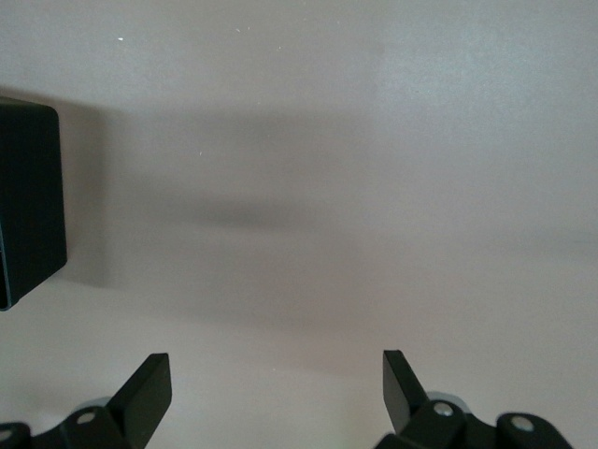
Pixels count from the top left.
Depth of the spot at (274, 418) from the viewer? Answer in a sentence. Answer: Looking through the camera, the spot at (274, 418) is about 0.557 m away.
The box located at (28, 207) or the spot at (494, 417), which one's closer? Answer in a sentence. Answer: Of the spot at (494, 417) and the box located at (28, 207), nearest the camera position is the box located at (28, 207).
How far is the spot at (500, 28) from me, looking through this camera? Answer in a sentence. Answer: The scene depth at the spot at (500, 28) is 0.344 m.
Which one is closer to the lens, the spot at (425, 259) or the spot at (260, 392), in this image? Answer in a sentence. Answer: The spot at (425, 259) and the spot at (260, 392) differ in depth, and the closer of them is the spot at (425, 259).
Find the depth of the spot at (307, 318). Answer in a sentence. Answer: From the viewpoint of this photo, the spot at (307, 318) is 0.486 m away.
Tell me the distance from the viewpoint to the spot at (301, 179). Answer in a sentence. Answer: Along the camera's viewing axis, the spot at (301, 179) is 0.422 m out.
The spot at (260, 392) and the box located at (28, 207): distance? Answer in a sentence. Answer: distance from the spot at (260, 392) to the box located at (28, 207) is roughly 0.394 m
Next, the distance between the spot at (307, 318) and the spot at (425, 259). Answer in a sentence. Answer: The direct distance between the spot at (307, 318) and the spot at (425, 259) works out to 0.172 m.
